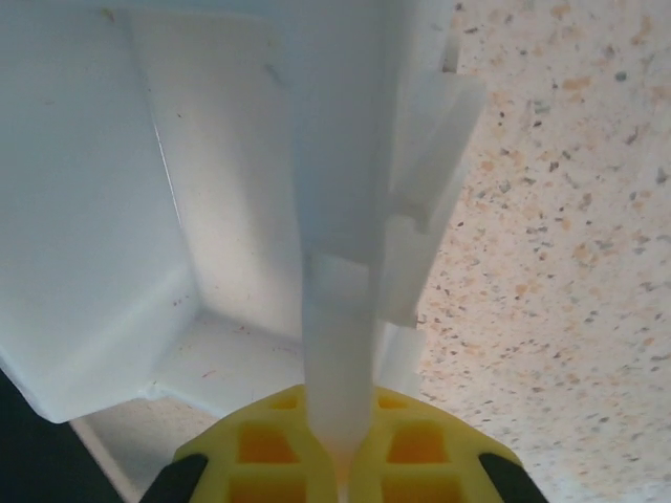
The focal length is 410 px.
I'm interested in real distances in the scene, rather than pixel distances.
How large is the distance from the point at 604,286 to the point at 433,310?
5.4 centimetres

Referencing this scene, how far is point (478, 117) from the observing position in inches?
4.19

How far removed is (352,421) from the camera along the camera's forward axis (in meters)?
0.071

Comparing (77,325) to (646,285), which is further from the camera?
(77,325)

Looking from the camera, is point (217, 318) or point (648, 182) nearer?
point (648, 182)

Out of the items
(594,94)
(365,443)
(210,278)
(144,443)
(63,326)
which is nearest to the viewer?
(365,443)

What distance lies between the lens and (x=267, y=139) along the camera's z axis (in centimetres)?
13.5

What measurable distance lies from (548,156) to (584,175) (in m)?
0.010

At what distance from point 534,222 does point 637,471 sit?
0.372 ft

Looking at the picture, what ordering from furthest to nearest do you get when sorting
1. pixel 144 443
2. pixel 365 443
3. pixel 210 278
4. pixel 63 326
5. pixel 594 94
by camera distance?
pixel 144 443, pixel 210 278, pixel 63 326, pixel 594 94, pixel 365 443

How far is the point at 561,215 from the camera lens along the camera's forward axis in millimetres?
113

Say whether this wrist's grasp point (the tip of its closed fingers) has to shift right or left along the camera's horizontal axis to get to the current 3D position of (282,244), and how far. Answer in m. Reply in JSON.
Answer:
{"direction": "left", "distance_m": 0.022}

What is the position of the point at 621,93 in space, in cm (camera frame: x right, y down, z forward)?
(6.5, -3.7, 9.3)

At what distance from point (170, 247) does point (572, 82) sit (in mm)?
150

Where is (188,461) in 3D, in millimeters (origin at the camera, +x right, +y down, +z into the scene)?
(-22, 31, 61)

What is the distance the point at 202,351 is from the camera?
183 mm

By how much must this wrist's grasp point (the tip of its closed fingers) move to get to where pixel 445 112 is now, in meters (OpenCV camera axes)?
(0.025, -0.070, 0.007)

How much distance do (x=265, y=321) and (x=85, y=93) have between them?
10.7 cm

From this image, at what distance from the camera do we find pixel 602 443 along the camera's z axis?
15.4 cm

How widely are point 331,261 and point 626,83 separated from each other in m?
0.083

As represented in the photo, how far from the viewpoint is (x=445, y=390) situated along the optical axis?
0.172 meters

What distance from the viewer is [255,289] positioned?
17.4cm

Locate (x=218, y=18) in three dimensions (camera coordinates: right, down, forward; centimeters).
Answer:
(-3.4, -6.9, 11.8)

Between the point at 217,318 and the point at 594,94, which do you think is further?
the point at 217,318

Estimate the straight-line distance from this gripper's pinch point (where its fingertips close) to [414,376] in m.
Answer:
0.084

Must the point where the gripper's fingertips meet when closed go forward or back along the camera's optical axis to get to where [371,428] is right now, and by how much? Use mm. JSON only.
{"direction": "back", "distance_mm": 23}

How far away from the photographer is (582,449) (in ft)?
0.521
